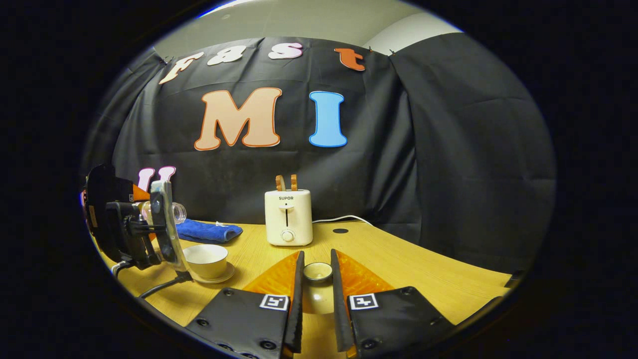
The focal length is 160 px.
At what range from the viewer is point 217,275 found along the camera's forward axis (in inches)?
7.69

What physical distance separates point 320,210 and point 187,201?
67.4cm

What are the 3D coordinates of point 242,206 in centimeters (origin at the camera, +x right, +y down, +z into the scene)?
(-34.6, 11.8, 66.3)

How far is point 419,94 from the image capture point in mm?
660

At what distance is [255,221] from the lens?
2.238 ft

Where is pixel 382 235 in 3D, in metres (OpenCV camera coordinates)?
(0.224, 0.208, 0.503)

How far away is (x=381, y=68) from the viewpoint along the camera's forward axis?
736 millimetres

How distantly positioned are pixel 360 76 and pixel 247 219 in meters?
1.10

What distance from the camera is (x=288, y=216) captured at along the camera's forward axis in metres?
0.43

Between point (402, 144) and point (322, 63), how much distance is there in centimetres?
70.8

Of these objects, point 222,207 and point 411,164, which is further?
point 411,164

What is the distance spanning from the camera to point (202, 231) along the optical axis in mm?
378

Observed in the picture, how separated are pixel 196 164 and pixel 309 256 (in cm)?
66.5

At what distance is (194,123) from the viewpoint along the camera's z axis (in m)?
0.54

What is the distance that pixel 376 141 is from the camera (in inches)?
29.27

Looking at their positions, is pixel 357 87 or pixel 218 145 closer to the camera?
pixel 218 145

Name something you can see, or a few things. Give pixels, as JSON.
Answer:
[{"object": "teacup lid", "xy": [318, 272]}, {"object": "bottle", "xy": [177, 213]}]
